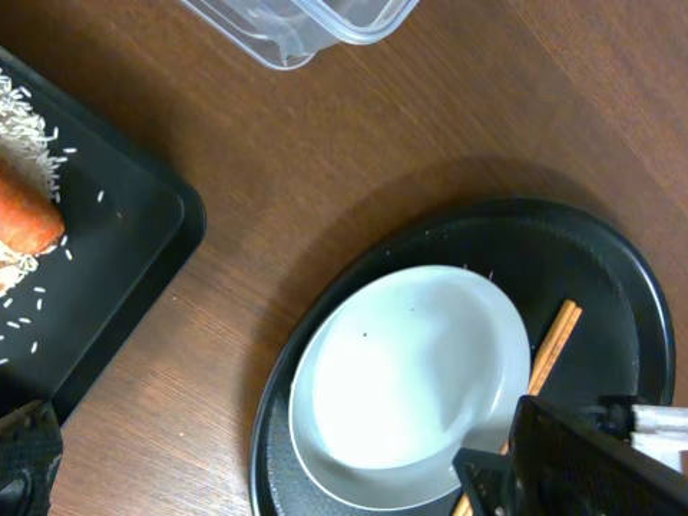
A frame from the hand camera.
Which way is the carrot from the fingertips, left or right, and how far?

left by 13.7 cm

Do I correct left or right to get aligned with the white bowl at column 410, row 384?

right

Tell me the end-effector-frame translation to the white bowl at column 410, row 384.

right by 9.0 cm, down by 16.3 cm, forward by 19.9 cm

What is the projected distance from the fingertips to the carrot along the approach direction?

~14.3 cm

